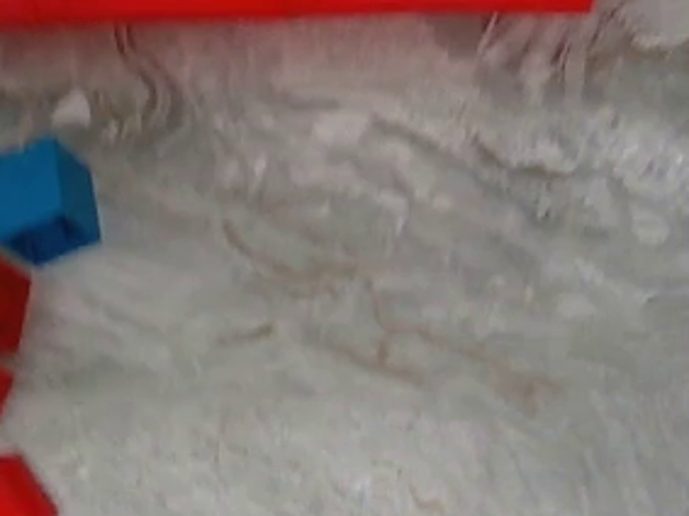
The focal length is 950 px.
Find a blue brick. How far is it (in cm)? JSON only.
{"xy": [40, 183], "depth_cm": 38.5}
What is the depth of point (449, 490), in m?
0.306
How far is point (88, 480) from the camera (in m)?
0.349
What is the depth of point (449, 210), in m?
0.354
